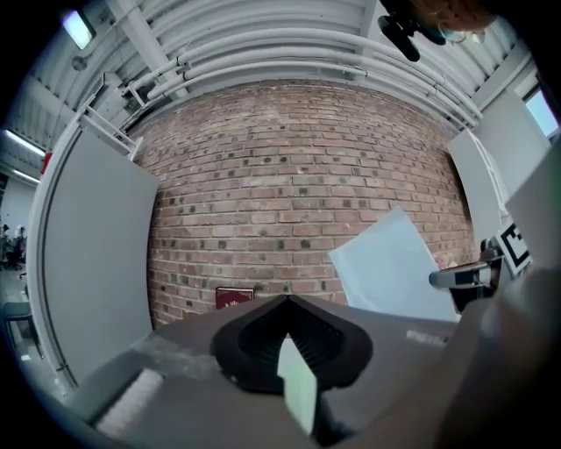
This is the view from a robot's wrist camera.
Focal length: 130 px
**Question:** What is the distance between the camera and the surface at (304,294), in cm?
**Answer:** Close to 49.2 centimeters.

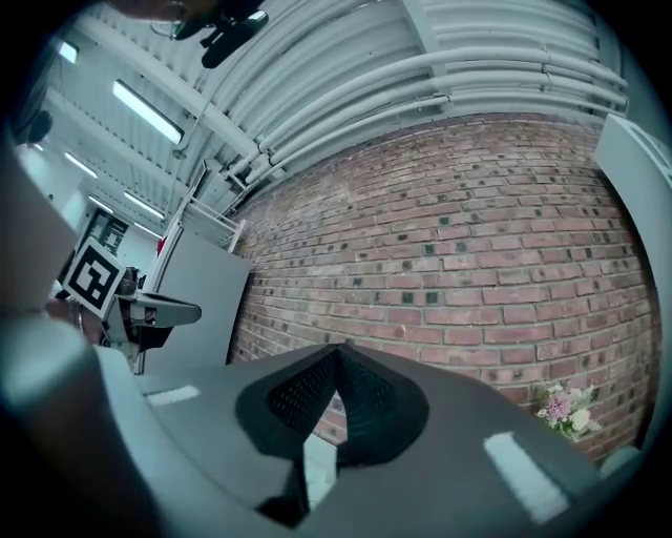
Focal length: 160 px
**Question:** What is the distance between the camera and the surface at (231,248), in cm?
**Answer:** Close to 132.1 centimeters.

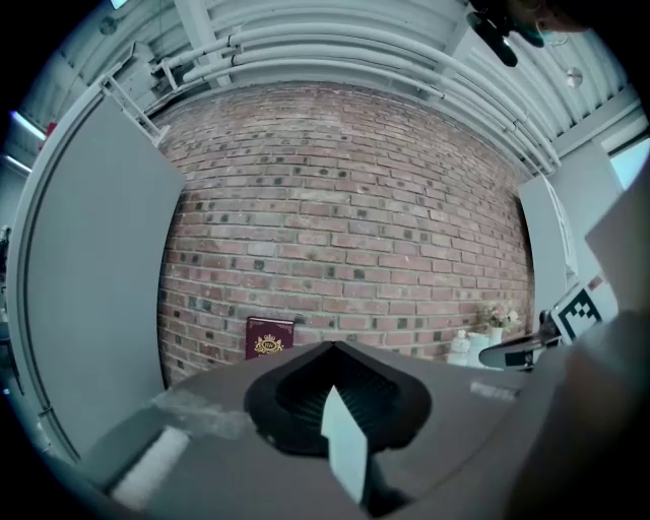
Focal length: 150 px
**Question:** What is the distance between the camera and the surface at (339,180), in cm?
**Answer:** Close to 57.8 centimeters.

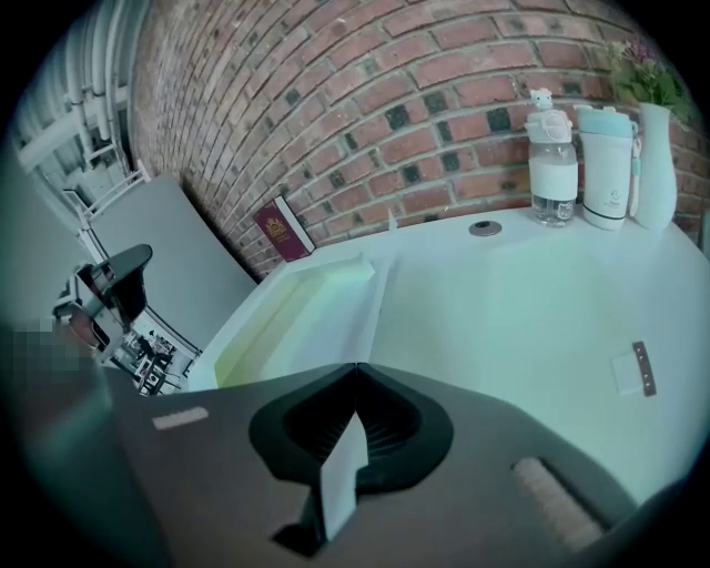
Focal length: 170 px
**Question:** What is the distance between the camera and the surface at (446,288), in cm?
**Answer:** Close to 20.0 centimeters.

